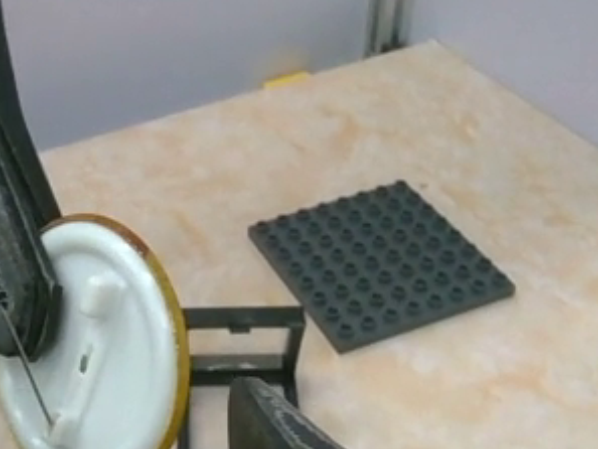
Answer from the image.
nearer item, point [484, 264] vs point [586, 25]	point [484, 264]
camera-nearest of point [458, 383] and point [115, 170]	point [458, 383]
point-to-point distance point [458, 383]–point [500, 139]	270 mm
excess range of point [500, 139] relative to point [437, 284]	154 mm
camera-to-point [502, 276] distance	602 mm
